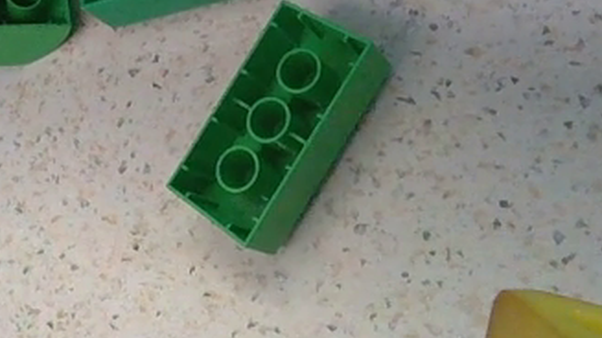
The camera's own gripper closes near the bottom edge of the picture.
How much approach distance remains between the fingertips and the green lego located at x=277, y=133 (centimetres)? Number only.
11.2
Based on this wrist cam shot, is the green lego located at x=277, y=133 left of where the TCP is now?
No.
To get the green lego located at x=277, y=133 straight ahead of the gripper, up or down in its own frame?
down
